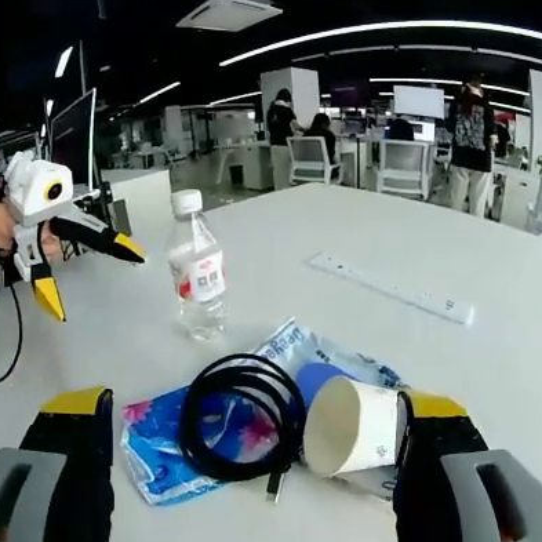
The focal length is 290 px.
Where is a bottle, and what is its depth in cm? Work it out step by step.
Pixel: (195, 253)
Endpoints: (170, 266), (221, 262)
Size in pixels = √((221 − 170)² + (266 − 262)²) = 51 px
Real size ≈ 5.4 cm
Depth = focal length × real size / size in pixels = 290 × 5.4 / 51 = 30.7 cm
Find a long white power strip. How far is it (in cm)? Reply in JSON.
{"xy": [447, 308], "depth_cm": 34.2}
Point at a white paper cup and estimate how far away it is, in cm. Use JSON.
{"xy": [352, 418], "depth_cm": 14.1}
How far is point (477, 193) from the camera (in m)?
1.870
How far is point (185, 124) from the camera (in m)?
4.881
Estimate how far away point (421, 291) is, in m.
0.386
